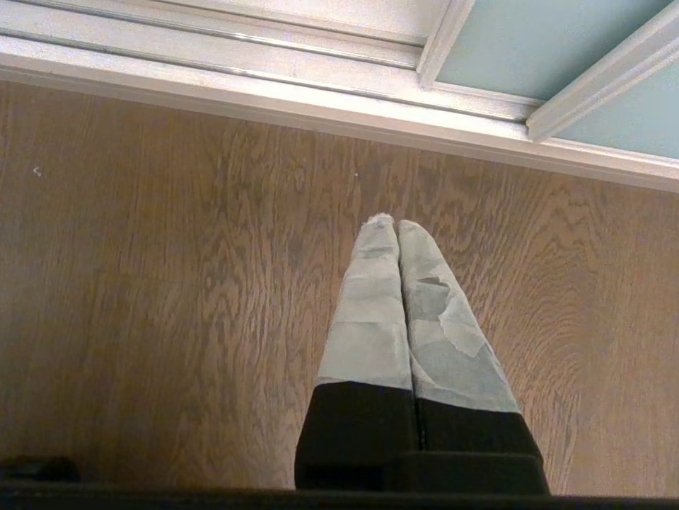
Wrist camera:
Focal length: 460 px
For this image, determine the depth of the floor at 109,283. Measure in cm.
Approximately 57.5 centimetres.
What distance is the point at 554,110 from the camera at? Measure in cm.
Estimated at 44.8 centimetres.
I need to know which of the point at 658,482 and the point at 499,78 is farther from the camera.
The point at 658,482 is deeper.
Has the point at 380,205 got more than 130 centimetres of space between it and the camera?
no
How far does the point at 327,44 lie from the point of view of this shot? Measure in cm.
Approximately 52.1 centimetres.
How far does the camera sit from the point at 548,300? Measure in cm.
Depth: 58.8 centimetres.
